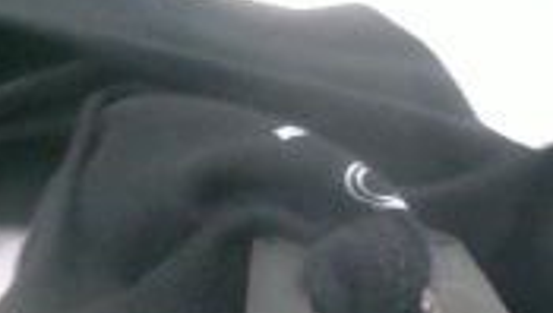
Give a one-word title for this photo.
Fabric

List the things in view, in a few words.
dark fabric, white markings, grey gripper, pale background

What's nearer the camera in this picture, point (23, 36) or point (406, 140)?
point (406, 140)

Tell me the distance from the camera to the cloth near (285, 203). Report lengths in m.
about 0.115 m

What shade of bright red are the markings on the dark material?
The markings aren't red; they are white.

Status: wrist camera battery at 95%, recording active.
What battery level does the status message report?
The status message reports a battery level of 95%.

